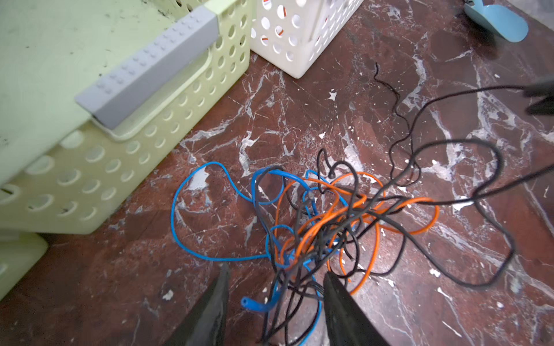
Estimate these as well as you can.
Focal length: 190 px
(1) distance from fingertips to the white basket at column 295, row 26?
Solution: 179 millimetres
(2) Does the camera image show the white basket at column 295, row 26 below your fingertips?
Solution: no
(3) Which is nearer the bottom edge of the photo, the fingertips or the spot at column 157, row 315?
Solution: the spot at column 157, row 315
